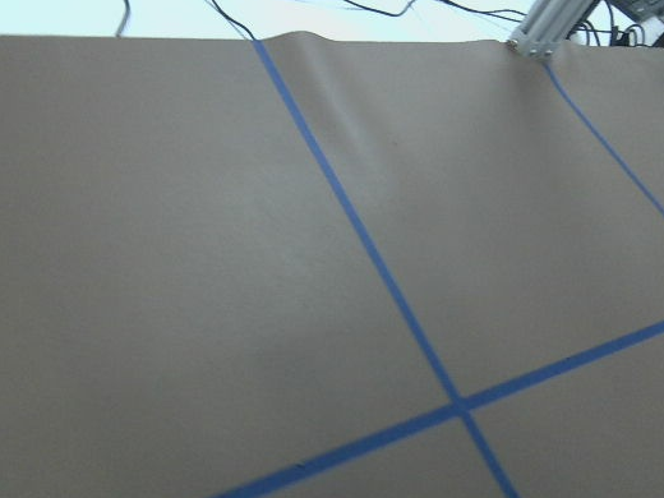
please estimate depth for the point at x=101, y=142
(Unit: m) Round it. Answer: About 0.45 metres.
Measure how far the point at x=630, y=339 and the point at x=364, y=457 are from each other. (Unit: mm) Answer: About 298 millimetres.
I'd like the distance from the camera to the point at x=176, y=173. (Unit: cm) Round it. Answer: About 46 centimetres.
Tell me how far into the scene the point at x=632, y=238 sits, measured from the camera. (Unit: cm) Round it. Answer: About 64 centimetres.
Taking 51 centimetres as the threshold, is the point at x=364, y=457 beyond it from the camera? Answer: No.
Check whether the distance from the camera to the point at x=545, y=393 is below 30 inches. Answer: Yes.
